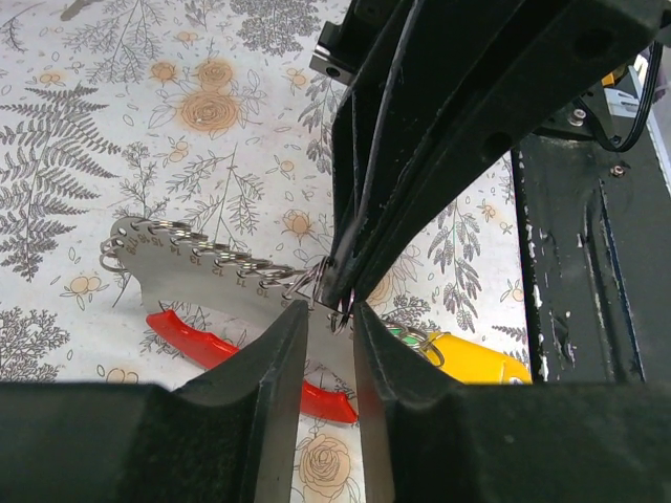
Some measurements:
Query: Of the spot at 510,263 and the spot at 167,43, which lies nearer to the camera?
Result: The spot at 510,263.
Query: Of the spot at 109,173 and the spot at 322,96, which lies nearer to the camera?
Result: The spot at 109,173.
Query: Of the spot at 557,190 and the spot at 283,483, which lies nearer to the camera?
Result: The spot at 283,483.
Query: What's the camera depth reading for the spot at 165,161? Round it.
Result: 11 inches.
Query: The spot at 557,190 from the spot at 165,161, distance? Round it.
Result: 11 inches.
